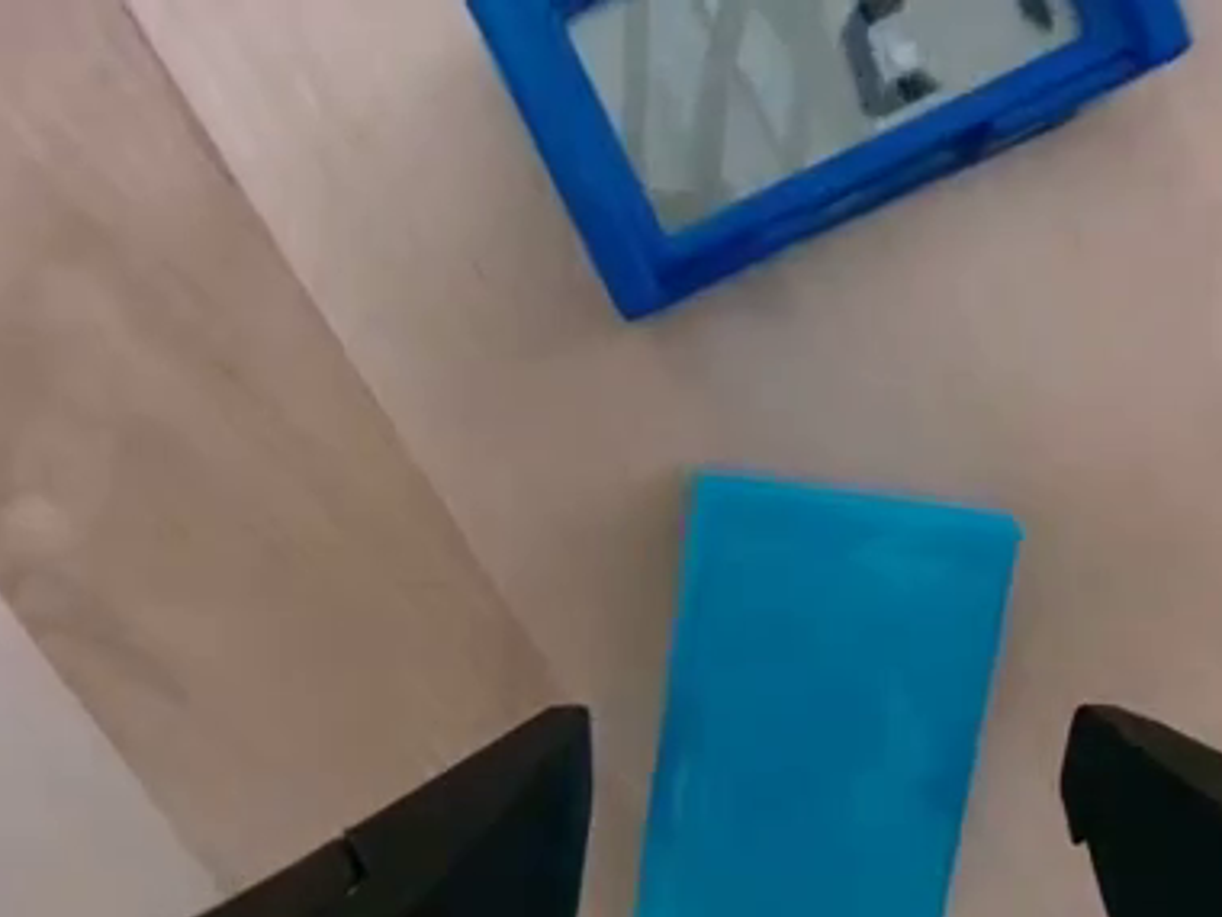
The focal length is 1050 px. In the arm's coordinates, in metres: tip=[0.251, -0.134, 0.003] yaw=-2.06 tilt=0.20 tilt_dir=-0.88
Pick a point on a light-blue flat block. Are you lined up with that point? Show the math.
Light-blue flat block: at (821, 764)
Spot straight below the gripper: (848, 744)
Offset right in the picture ~ -0.002 m
Offset up in the picture ~ -0.002 m
Picture right, in the arm's axes = (cos(yaw), sin(yaw)) = (cos(-2.06), sin(-2.06)) = (-0.470, -0.883)
Picture up, in the arm's axes = (-sin(yaw), cos(yaw)) = (0.883, -0.470)
Move = offset right * picture right + offset up * picture up = -0.002 * (-0.470, -0.883) + (-0.002) * (0.883, -0.470) = (-0.001, 0.003) m
Target = tip + move = (0.251, -0.134) + (-0.001, 0.003) = (0.250, -0.131) m
Distance to move = sqrt((-0.001)**2 + 0.003**2) = 0.003 m
Lined up (within 0.02 m)? 0.003 < 0.02, so yes
